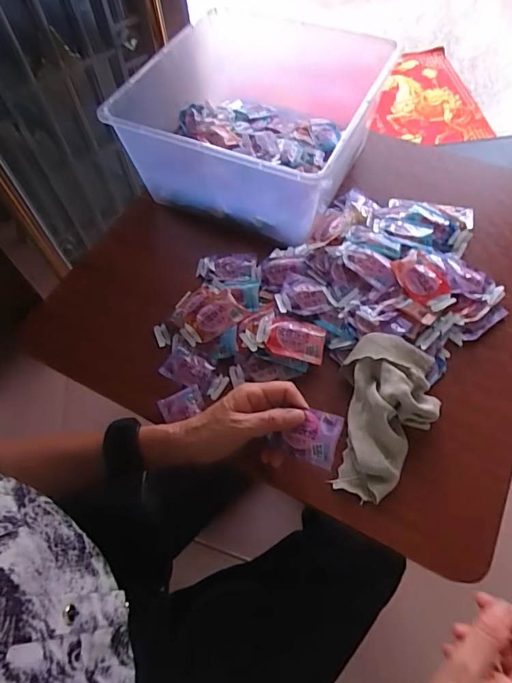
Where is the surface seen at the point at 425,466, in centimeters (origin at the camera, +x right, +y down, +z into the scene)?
(17.3, 12.8, 43.7)

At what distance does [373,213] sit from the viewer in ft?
1.894

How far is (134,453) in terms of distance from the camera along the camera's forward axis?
0.439 m

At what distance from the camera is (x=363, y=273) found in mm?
517

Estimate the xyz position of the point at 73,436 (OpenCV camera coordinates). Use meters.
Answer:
(-0.184, 0.096, 0.433)

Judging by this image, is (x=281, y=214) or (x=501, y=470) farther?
(x=281, y=214)

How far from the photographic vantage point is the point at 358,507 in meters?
0.417

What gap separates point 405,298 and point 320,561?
34.4 centimetres

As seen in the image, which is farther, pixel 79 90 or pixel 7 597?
pixel 79 90

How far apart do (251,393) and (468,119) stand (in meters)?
1.637

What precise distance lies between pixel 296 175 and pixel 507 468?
1.218ft

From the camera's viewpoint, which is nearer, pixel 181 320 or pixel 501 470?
pixel 501 470

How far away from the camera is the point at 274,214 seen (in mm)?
543

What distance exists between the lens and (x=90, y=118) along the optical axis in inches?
31.76

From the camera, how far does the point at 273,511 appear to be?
0.864m

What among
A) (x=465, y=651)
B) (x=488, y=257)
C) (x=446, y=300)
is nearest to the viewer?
(x=465, y=651)

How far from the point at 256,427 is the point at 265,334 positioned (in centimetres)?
12.9

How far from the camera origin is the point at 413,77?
1.690 meters

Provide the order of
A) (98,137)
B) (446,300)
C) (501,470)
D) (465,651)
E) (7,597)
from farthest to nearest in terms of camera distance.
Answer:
1. (98,137)
2. (446,300)
3. (501,470)
4. (465,651)
5. (7,597)

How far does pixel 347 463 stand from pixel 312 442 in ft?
0.214

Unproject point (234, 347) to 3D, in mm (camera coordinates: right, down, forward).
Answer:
(-25, 7, 505)

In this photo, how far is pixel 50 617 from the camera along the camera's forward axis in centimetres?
27.3

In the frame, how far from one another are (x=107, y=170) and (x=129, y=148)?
403mm
